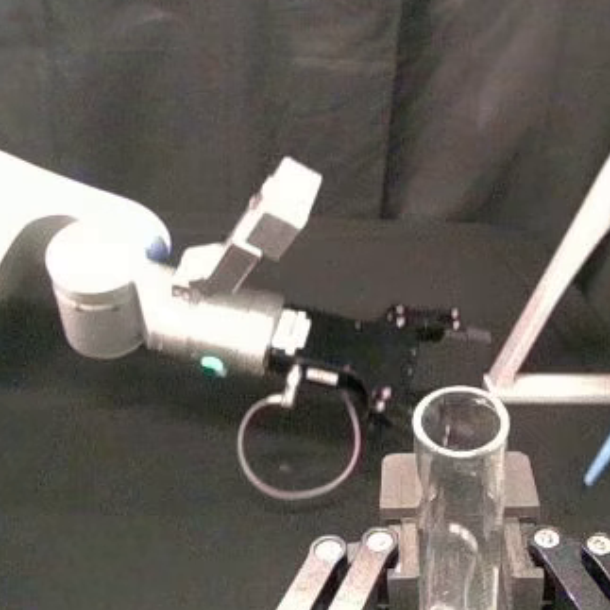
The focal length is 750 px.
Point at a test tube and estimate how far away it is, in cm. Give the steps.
Position in the image: (461, 423)
Edge pixels: (420, 508), (503, 508)
Size in pixels = 503 - 420 = 83 px
True size ≈ 1.8 cm
Distance from the camera = focal length · true size / size in pixels = 750 · 1.8 / 83 = 16.3 cm
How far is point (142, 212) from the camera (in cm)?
52.7
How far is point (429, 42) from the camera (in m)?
0.849
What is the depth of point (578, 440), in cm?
63.2
